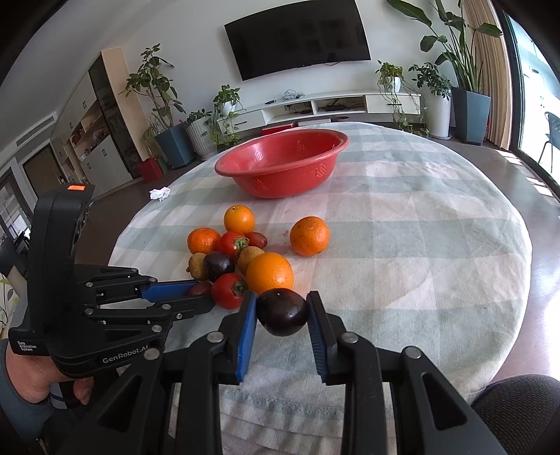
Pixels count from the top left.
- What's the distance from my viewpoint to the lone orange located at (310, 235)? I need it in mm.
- The depth is 186 mm.
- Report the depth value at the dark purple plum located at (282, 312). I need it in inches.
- Approximately 4.1 in.
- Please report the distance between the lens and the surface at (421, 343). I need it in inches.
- 4.5 in or so.
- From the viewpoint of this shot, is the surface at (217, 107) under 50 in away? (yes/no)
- No
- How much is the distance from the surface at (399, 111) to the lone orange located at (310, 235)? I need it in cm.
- Around 197.9 cm.
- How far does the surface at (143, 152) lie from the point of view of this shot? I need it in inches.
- Roughly 96.8 in.
